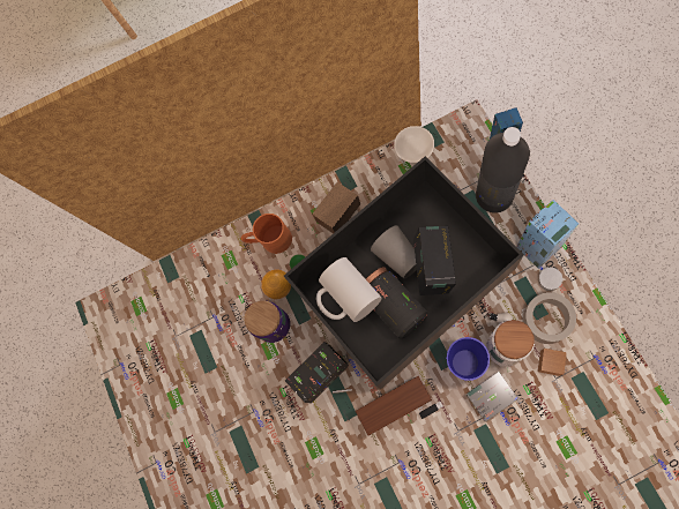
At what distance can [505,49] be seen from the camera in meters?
2.26

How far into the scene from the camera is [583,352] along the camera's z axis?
1.27 m

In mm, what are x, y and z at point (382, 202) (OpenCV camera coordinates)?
(95, -115, 1332)

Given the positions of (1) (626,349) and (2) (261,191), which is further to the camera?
(2) (261,191)

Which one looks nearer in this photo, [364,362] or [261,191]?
[364,362]

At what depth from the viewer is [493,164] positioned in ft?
3.78

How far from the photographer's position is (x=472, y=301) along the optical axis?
4.042 feet

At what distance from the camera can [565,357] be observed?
1.23m

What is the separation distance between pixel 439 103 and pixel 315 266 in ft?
3.76

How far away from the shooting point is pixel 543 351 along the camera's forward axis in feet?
4.07

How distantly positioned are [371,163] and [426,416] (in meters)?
0.60

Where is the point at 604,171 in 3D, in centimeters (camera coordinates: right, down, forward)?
(93.1, -29.2, 208.1)

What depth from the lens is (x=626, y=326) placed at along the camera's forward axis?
193.6cm

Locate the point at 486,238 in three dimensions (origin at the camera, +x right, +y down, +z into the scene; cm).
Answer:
(32.7, -3.6, 133.4)

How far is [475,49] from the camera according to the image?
227.7 centimetres

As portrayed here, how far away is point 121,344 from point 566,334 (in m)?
0.98

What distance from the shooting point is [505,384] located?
124.6cm

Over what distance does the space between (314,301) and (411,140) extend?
0.45m

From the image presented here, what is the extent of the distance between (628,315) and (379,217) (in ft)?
3.46
